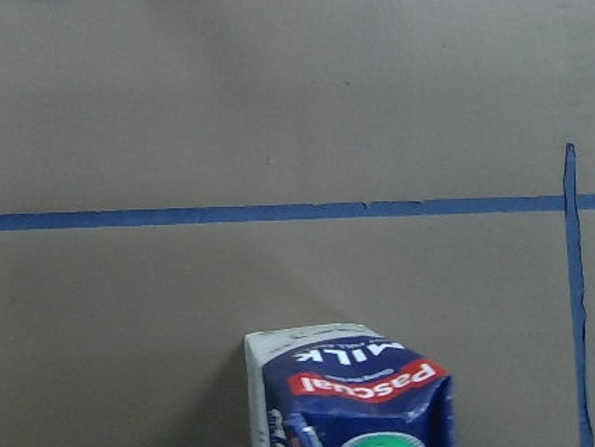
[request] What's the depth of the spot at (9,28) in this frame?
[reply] 38.6 centimetres
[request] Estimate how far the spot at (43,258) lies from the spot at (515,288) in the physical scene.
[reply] 29.4 centimetres
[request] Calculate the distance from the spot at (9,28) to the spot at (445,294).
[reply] 31.9 centimetres
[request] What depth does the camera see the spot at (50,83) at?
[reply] 38.8 centimetres
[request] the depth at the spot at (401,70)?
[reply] 41.6 centimetres
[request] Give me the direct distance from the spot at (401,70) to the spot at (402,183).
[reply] 7.4 centimetres
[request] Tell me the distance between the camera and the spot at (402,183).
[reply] 41.4 centimetres
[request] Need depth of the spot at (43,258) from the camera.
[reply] 38.5 centimetres
